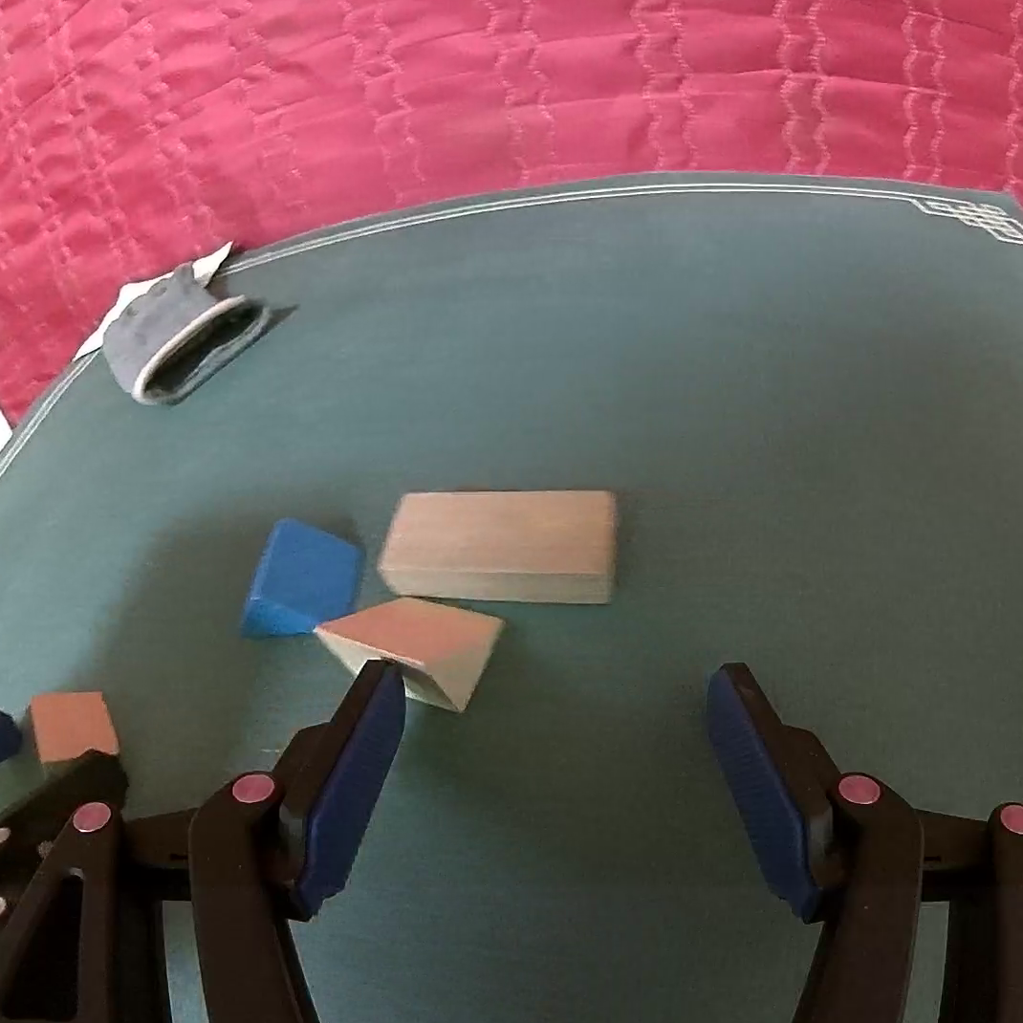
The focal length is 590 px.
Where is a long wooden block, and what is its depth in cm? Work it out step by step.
Position in the image: (452, 544)
Endpoints: (384, 547), (614, 547)
Apparent size = 614 − 384 = 230 px
Real size ≈ 6.1 cm
Depth = focal length × real size ÷ apparent size = 590 × 6.1 ÷ 230 = 15.6 cm
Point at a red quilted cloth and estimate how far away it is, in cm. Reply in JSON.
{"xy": [404, 65], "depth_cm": 32.1}
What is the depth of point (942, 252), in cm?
24.9
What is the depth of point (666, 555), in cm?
15.4
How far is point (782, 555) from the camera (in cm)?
14.8
